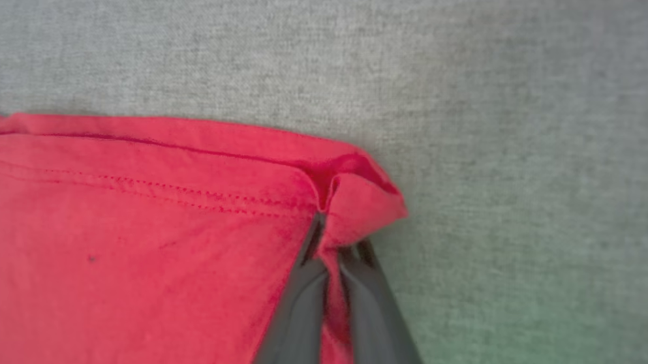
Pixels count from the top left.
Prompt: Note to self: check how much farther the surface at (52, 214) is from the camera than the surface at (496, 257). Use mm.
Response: 45 millimetres

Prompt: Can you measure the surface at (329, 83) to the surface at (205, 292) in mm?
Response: 82 millimetres

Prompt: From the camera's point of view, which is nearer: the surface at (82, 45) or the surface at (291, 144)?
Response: the surface at (291, 144)

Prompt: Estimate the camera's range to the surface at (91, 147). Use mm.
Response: 123 millimetres

